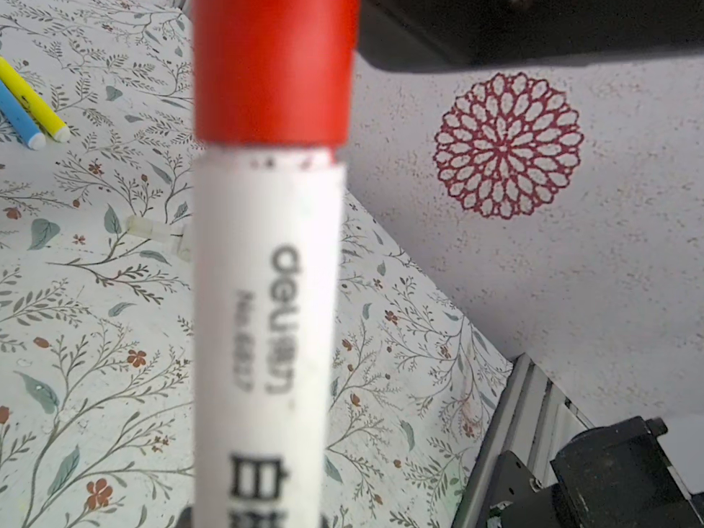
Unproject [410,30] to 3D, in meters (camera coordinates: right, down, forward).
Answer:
(0.009, -0.037, 0.084)

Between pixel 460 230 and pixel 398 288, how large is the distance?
0.15 meters

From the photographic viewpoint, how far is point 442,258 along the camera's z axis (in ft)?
2.40

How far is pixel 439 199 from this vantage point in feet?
2.33

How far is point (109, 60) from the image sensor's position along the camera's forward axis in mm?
522

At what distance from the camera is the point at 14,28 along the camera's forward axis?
0.45 metres

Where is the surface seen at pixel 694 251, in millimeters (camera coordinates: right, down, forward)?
(365, -14, 619)

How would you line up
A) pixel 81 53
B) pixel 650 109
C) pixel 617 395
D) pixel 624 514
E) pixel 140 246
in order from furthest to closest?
pixel 617 395 → pixel 650 109 → pixel 81 53 → pixel 140 246 → pixel 624 514

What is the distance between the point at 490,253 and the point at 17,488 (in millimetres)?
606

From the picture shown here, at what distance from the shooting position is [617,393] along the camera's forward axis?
68.9cm

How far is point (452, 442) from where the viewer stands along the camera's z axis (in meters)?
0.49

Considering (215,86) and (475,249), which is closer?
(215,86)

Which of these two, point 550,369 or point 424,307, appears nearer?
point 424,307

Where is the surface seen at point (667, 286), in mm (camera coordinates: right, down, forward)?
(349, 23, 638)

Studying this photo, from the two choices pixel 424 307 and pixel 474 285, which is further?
pixel 474 285

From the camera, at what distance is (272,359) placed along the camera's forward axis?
0.05 meters

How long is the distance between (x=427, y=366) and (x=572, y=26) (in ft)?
1.59

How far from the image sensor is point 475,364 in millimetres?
611

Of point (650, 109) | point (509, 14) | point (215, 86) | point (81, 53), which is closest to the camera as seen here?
point (215, 86)

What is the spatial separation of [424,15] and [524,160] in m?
0.61

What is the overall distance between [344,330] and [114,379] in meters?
0.24

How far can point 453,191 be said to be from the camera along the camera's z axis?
27.61 inches

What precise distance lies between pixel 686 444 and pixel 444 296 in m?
0.34
